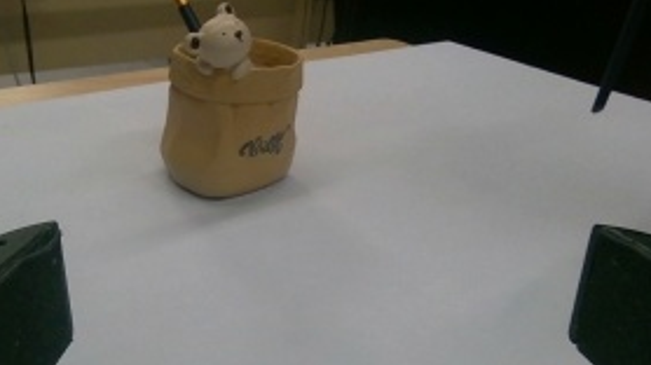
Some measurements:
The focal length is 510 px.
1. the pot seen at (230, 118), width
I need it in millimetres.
Around 75 millimetres
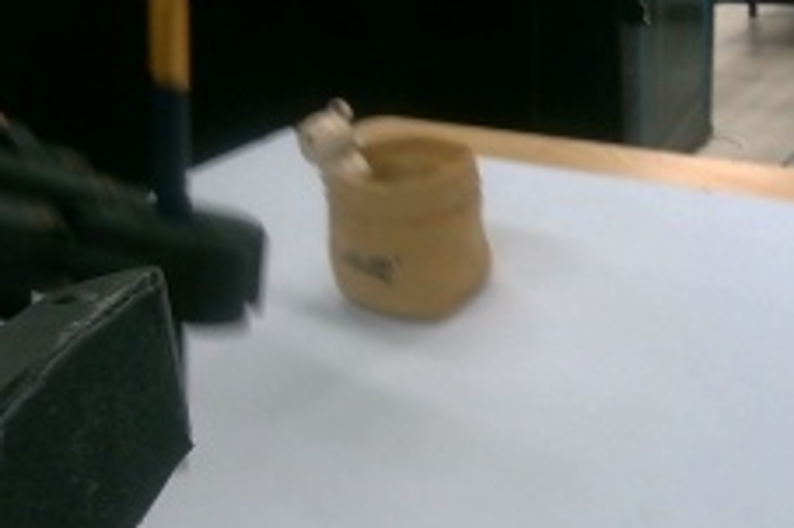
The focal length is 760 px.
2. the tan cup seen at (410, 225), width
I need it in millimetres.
Around 77 millimetres
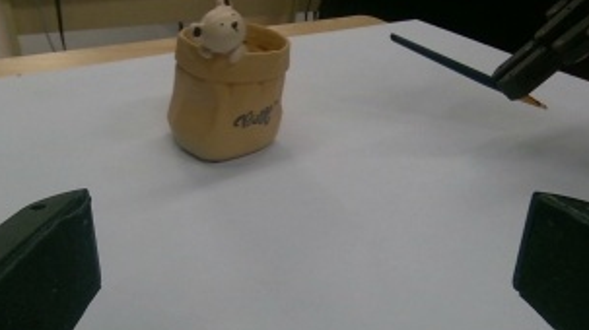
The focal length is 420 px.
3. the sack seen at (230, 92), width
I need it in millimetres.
Around 73 millimetres
